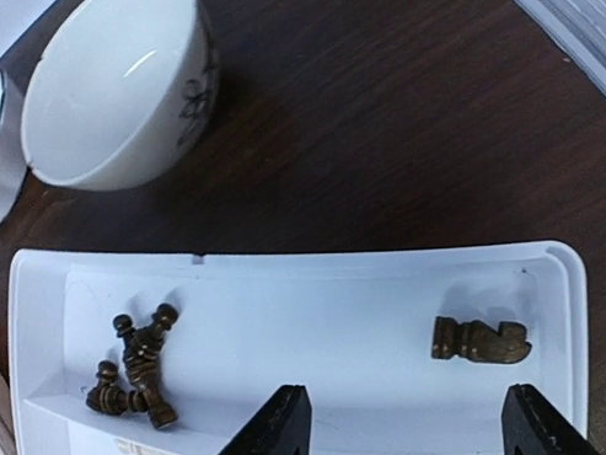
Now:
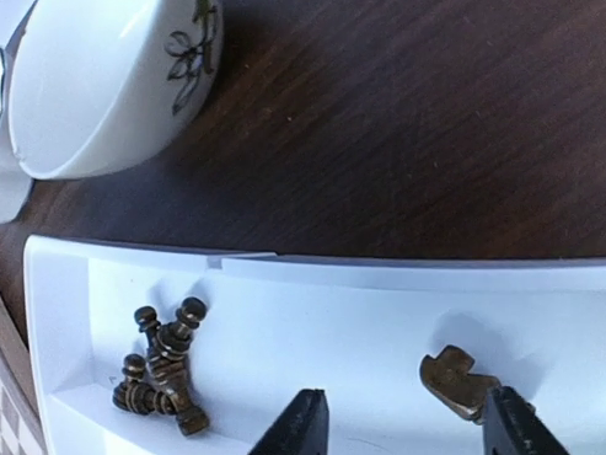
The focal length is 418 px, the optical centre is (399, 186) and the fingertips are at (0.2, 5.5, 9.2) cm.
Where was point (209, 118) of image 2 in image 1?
[196, 156]
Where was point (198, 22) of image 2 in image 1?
[205, 75]
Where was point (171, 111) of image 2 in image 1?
[176, 143]
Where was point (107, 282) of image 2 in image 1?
[85, 295]
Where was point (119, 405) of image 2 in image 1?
[93, 406]
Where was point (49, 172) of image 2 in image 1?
[71, 180]
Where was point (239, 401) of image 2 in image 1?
[207, 396]
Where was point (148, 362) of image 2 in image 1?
[123, 363]
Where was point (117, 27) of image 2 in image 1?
[124, 67]
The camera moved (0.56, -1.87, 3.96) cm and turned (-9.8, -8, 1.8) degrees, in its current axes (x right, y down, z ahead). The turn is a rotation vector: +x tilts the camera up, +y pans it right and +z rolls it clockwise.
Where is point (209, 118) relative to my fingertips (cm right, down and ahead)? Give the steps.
Match in image 1: (196, 156)
Lens distortion: significant, but it mostly cancels in the depth
Corrected for the turn = (196, 156) rotated by (9.8, 8, -1.8) degrees = (258, 92)
Parallax in x = 258 − 209 = 49 px
Pixels from centre = 258 − 399 = -141 px
Depth = (focal length × move right − pixels from centre × move ahead) ÷ parallax = (418 × 0.56 − (-141) × 3.96) ÷ 49 = (234.08 − (-558.36)) ÷ 49 = 792.44 ÷ 49 = 16.2 cm
Right of the camera ≈ -8.0 cm
Down from the camera ≈ -2.9 cm
From the fingertips = (right, down, depth) − fingertips = (-8.0, -2.9, 16.2) − (0.2, 5.5, 9.2) = (-8.2, -8.4, 7.0) cm
If I closed now, would that point be between the fingertips? no
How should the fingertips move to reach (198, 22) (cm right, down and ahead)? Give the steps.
Match in image 1: (205, 75)
Lens distortion: significant, but it mostly cancels in the depth
Corrected for the turn = (205, 75) rotated by (9.8, 8, -1.8) degrees = (259, 8)
Parallax in x = 259 − 198 = 61 px
Pixels from centre = 259 − 399 = -140 px
Depth = (focal length × move right − pixels from centre × move ahead) ÷ parallax = (418 × 0.56 − (-140) × 3.96) ÷ 61 = (234.08 − (-554.4)) ÷ 61 = 788.48 ÷ 61 = 12.9 cm
Right of the camera ≈ -7.1 cm
Down from the camera ≈ -5.8 cm
From the fingertips = (right, down, depth) − fingertips = (-7.1, -5.8, 12.9) − (0.2, 5.5, 9.2) = (-7.3, -11.3, 3.7) cm
If I closed now, would that point be between the fingertips? no
